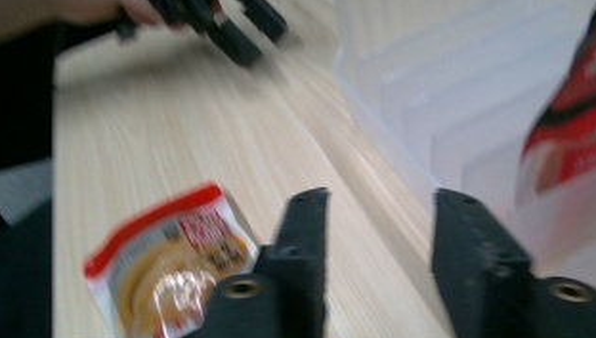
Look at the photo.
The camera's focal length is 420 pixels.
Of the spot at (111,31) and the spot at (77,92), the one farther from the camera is the spot at (111,31).
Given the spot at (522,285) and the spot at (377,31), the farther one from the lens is the spot at (377,31).
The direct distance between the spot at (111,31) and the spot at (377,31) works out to 394 millimeters.
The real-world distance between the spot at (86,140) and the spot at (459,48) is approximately 306 millimeters.
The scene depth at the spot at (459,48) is 242 millimeters.
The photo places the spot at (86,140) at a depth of 371 millimeters.
